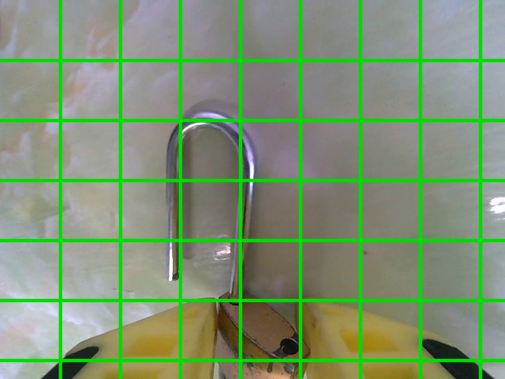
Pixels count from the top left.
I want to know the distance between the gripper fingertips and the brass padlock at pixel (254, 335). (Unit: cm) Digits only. 1.1
